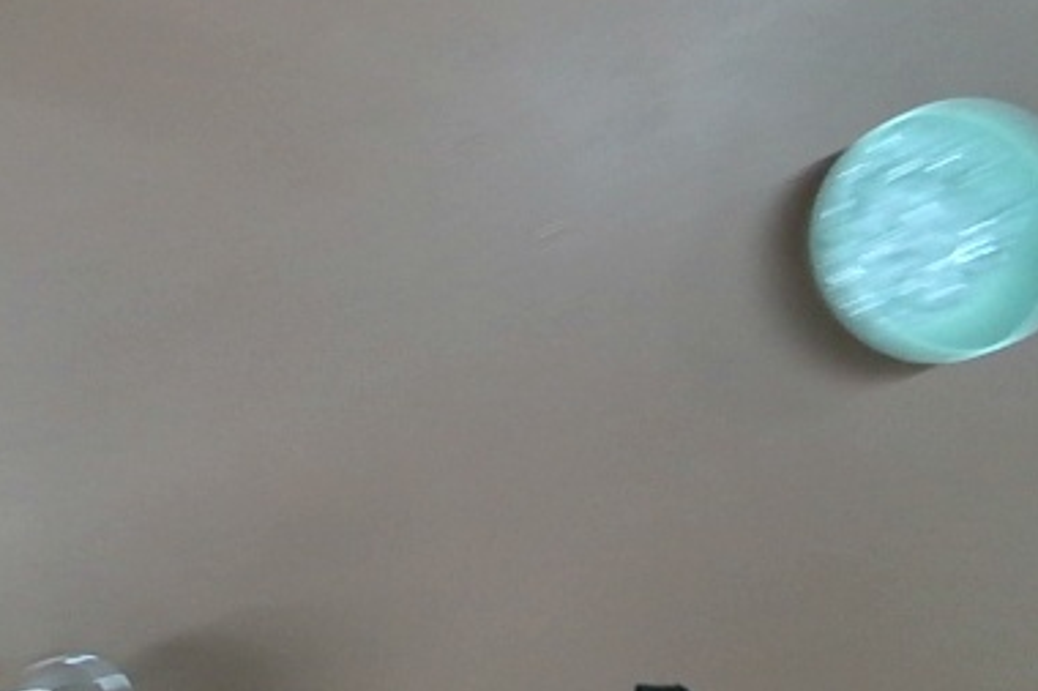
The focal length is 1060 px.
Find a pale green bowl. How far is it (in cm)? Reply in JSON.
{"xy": [949, 236], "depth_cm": 57.6}
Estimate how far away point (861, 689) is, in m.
0.61
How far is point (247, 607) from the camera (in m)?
0.62
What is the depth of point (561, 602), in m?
0.61
